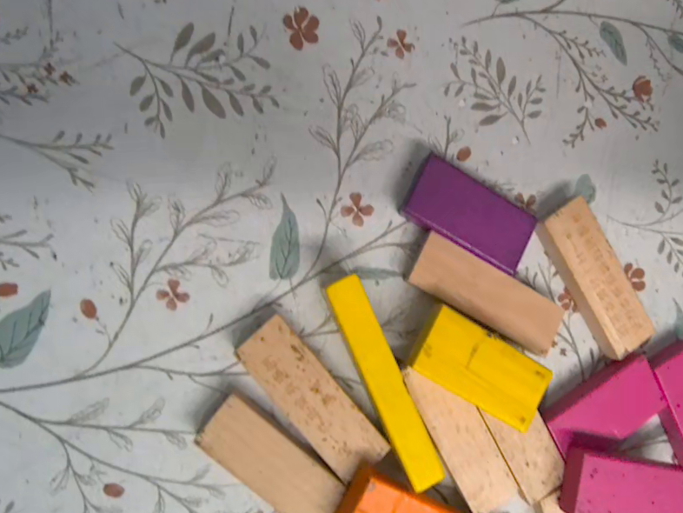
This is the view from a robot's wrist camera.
Vertical direction of the purple block seen at (452, 206) from the yellow block seen at (463, 355) in the frame: up
With the camera unmoved, the horizontal direction the purple block seen at (452, 206) must move in to be centred is left.
If the tan block seen at (307, 395) were picked up and set down at the yellow block seen at (463, 355), it would have traveled across the image to the right.
Sliding the tan block seen at (307, 395) over to the purple block seen at (452, 206) would move it in the image in this vertical direction: up.
